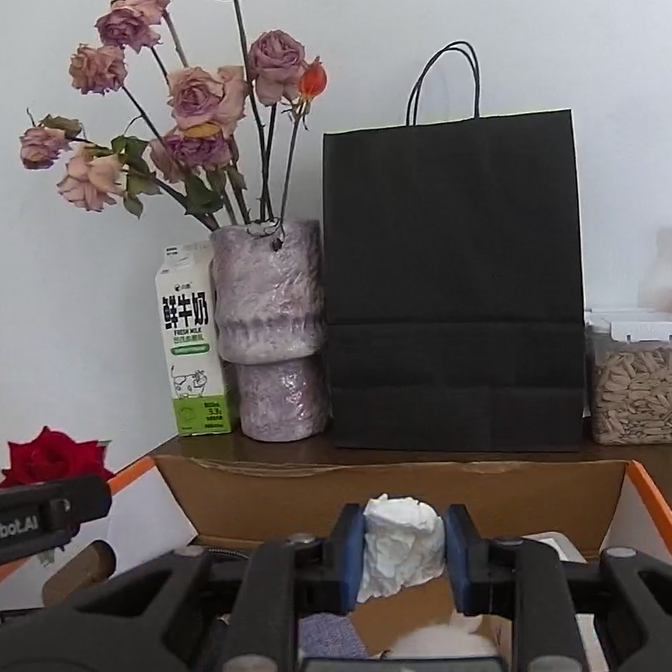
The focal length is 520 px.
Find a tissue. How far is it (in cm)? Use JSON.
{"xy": [405, 540], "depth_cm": 12.5}
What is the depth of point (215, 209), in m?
0.50
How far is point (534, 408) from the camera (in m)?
0.49
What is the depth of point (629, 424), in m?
0.48
